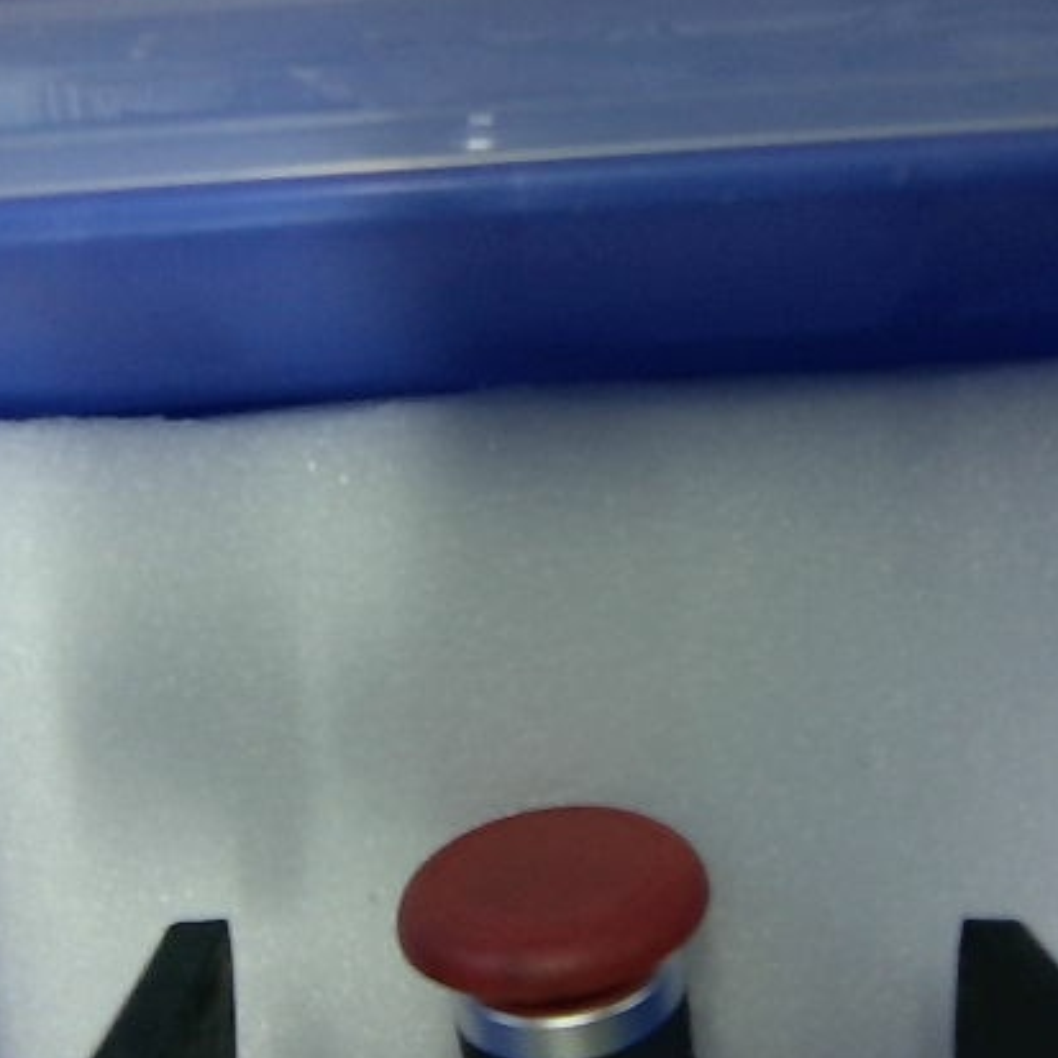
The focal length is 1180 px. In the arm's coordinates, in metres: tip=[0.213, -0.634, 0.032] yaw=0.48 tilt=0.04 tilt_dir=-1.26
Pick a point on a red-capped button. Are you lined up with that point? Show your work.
Red-capped button: at (557, 905)
Going straight down, the gripper lands at: (605, 942)
Error right in the picture ≈ -0.007 m
Error up in the picture ≈ 0.004 m
Picture right, in the arm's axes = (cos(yaw), sin(yaw)) = (cos(0.48), sin(0.48)) = (0.887, 0.462)
Picture up, in the arm's axes = (-sin(yaw), cos(yaw)) = (-0.462, 0.887)
Move = error right × picture right + error up × picture up = -0.007 × (0.887, 0.462) + 0.004 × (-0.462, 0.887) = (-0.008, 0.000) m
Goal = tip + move = (0.213, -0.634) + (-0.008, 0.000) = (0.205, -0.634) m
Distance to move = √((-0.008)² + 0.000²) = 0.008 m
Lined up (within 0.02 m)? 0.008 < 0.02, so yes
